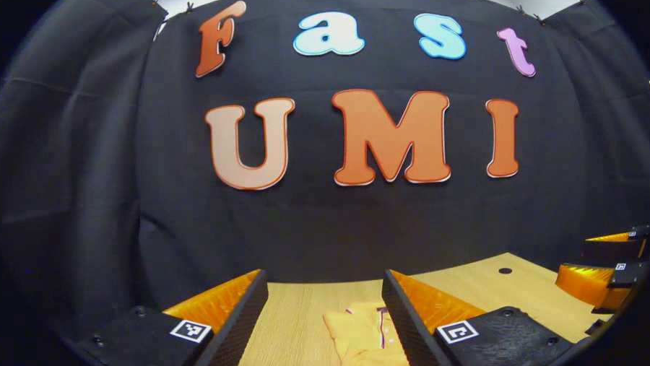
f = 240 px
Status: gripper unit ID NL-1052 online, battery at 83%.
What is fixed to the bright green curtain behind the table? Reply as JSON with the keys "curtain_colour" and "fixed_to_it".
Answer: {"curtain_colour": "black, not bright green", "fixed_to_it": "colourful letters spelling Fast UMI"}
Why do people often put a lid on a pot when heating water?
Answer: A lid keeps heat and steam in, so the water boils faster.
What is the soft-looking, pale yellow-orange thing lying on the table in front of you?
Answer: A piece of folded fabric
Out of point (470, 91) and the small square black-and-white coded marker at (188, 330), which one is the farther away?
Answer: Point (470, 91) lies farther out.
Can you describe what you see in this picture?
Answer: Two black and orange gripper fingers reach over a light wooden table with a yellowish piece of fabric on it, in front of a black curtain with colourful letters spelling "Fast UMI", and part of another orange and black device shows at the right.
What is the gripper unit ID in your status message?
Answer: The gripper unit ID is NL-1052.
